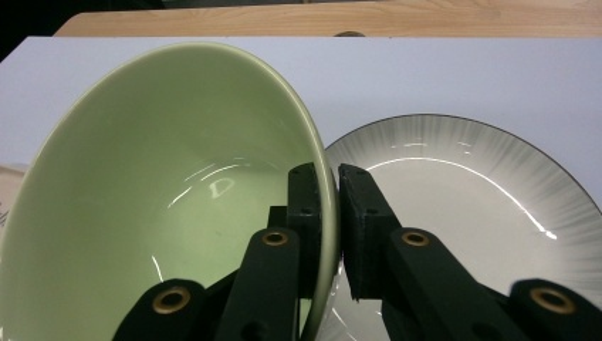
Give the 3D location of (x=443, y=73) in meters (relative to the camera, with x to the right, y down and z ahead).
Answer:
(0.128, -0.087, 0.275)

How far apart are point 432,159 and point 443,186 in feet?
0.068

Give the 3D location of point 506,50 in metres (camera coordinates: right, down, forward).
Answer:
(0.183, -0.106, 0.272)

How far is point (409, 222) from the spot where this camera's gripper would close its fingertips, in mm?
121

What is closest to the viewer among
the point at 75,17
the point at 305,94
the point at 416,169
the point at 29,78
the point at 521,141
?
the point at 521,141

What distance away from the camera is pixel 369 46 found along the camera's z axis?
0.316 m

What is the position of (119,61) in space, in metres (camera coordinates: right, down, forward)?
(-0.245, -0.147, 0.416)

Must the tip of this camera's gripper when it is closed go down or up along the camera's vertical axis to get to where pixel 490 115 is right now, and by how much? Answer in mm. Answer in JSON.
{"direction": "up", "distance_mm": 49}

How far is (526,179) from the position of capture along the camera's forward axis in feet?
0.637

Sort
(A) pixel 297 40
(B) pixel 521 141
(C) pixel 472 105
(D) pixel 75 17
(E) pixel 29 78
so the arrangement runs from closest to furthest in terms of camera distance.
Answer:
1. (B) pixel 521 141
2. (C) pixel 472 105
3. (A) pixel 297 40
4. (E) pixel 29 78
5. (D) pixel 75 17

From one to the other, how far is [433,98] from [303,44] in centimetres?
15.7

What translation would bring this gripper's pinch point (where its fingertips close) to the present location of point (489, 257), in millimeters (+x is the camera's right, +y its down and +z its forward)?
(108, 48, 77)

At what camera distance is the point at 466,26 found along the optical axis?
323 millimetres

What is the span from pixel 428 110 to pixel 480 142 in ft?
0.198

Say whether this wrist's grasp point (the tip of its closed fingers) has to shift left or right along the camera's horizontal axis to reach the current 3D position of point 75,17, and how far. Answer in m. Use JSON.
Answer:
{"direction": "left", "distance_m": 0.428}

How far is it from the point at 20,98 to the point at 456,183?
552 mm

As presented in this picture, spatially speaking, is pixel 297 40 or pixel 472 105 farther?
pixel 297 40

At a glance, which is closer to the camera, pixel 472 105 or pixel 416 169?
pixel 416 169

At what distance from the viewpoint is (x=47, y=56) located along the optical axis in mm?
476

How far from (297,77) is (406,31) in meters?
0.136

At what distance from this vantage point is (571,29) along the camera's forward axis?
291 mm

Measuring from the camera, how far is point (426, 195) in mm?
217

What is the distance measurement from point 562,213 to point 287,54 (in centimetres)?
27.7

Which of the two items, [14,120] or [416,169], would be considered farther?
[14,120]

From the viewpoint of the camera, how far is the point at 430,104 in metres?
0.260

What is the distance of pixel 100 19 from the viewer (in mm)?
543

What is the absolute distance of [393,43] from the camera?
1.016ft
